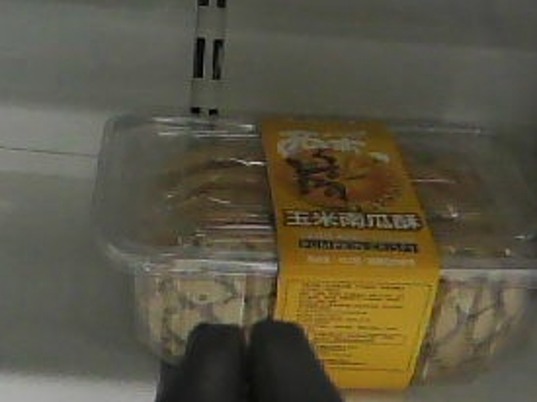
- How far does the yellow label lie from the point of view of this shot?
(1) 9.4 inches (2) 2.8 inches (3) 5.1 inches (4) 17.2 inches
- 4
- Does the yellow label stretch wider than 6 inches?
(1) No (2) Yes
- 1
